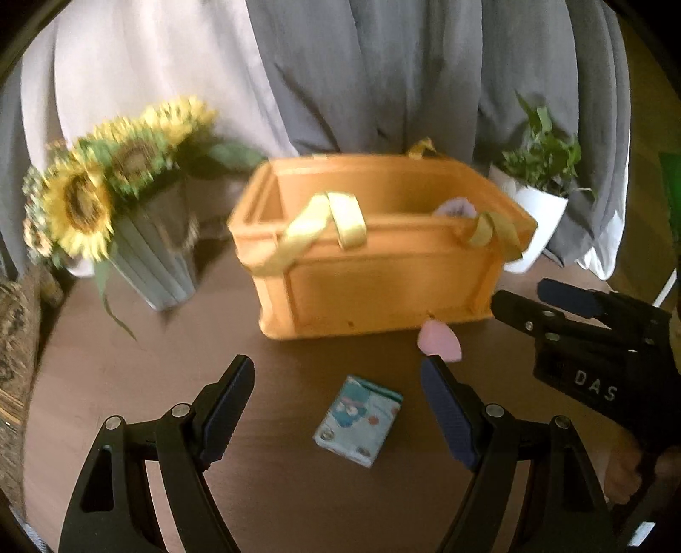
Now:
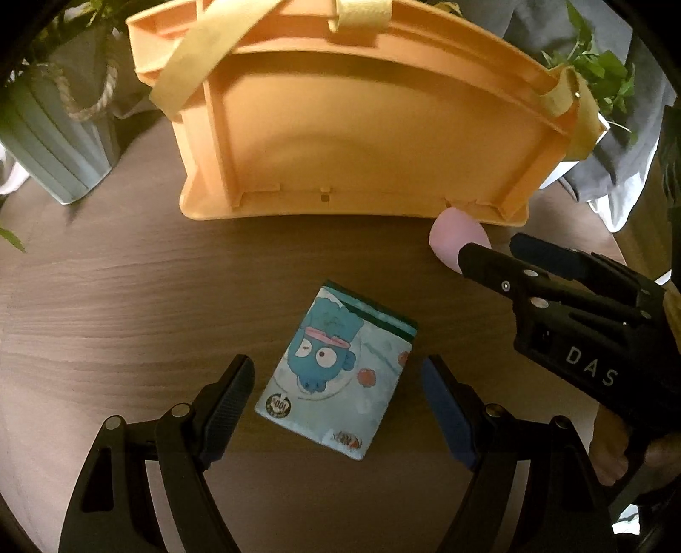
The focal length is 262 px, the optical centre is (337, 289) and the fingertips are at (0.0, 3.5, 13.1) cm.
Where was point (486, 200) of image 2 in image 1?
[460, 304]
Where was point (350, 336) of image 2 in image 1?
[364, 400]
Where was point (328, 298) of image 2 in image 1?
[352, 381]
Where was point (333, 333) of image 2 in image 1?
[355, 399]
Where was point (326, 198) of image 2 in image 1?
[351, 324]
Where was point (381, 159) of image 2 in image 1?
[382, 299]
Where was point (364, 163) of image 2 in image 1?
[373, 303]
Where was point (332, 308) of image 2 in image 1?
[354, 386]
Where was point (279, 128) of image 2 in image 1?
[321, 290]
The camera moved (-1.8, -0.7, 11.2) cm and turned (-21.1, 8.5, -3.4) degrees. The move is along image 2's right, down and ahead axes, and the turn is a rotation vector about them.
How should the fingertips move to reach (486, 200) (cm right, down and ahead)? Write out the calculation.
In image 1: (460, 304)
Lens distortion: too large to triangulate
Depth ≈ 18.0 cm
Right of the camera ≈ 12.1 cm
Down from the camera ≈ -7.3 cm
From the fingertips = (right, down, depth) − fingertips = (12.1, -7.3, 18.0) − (0.0, 3.5, 13.1) = (12.1, -10.8, 4.9) cm
Would closing now pinch that exact spot? no
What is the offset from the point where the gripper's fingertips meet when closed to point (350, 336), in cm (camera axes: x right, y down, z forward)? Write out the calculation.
In image 1: (364, 400)
Lens distortion: too large to triangulate
Depth ≈ 11.3 cm
Right of the camera = (x − centre x) × depth / focal length = (350 − 337) × 11.3 / 262 = 0.6 cm
Down from the camera = (y − centre y) × depth / focal length = (336 − 289) × 11.3 / 262 = 2.0 cm
From the fingertips = (right, down, depth) − fingertips = (0.6, 2.0, 11.3) − (0.0, 3.5, 13.1) = (0.6, -1.5, -1.8) cm
Would closing now pinch that exact spot? no
